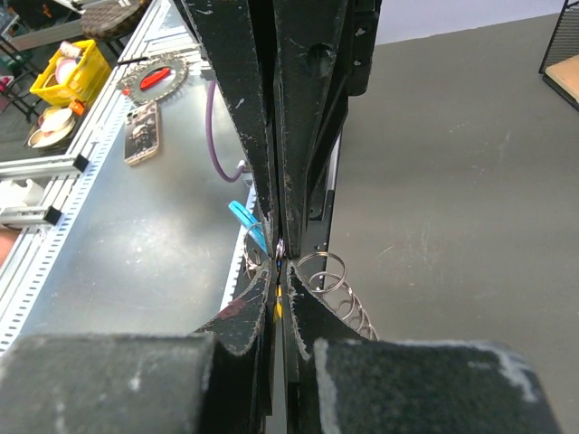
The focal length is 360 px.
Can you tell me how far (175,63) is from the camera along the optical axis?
2.546 feet

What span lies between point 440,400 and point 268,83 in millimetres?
106

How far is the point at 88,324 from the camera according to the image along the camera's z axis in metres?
0.508

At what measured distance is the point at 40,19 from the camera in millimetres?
2757

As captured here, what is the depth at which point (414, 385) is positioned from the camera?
32 mm

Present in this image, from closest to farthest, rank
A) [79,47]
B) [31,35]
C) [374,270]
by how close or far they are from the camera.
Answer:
1. [374,270]
2. [79,47]
3. [31,35]

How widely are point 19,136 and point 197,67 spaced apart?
8.444 feet

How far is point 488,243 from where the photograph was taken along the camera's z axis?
0.394 metres

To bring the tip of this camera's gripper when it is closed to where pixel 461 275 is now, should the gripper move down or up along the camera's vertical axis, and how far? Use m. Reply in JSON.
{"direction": "down", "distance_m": 0.041}

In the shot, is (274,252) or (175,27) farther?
(175,27)

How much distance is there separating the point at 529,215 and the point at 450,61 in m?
0.284

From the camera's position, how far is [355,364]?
0.033 metres

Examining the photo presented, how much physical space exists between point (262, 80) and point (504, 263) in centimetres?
36.9

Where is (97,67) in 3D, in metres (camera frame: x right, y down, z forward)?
(-1.365, -1.084, 2.491)

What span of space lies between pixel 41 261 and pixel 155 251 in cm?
23.8

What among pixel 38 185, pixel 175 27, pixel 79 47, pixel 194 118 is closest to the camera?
pixel 194 118

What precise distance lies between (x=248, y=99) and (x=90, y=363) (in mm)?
98

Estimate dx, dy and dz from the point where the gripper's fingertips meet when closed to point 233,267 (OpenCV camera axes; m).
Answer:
(-0.071, 0.043, 0.329)

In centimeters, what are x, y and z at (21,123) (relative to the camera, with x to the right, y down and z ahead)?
(-204.1, -73.5, 266.6)

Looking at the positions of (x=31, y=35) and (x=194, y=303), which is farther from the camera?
(x=31, y=35)

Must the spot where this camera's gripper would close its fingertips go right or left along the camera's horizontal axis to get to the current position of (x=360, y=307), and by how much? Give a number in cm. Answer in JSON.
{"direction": "right", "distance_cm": 8.4}

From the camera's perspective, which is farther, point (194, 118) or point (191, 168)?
point (194, 118)

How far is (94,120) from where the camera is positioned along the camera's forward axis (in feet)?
2.558

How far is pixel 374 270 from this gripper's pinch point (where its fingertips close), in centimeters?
29.3

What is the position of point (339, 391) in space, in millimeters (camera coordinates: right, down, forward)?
(4, 15, 32)

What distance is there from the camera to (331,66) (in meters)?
0.107

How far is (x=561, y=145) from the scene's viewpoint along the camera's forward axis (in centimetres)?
42.2
